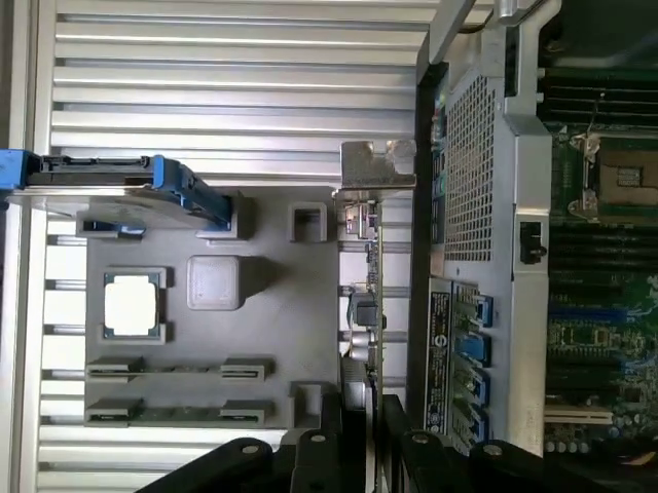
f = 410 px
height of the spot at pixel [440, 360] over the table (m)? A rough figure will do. 0.02
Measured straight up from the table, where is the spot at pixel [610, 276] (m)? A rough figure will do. 0.02
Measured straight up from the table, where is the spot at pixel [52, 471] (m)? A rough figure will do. 0.00
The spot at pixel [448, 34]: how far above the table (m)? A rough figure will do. 0.10
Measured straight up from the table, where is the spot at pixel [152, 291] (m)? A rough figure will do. 0.02
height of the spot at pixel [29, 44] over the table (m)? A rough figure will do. 0.00
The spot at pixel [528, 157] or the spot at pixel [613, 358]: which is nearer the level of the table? spot at pixel [613, 358]
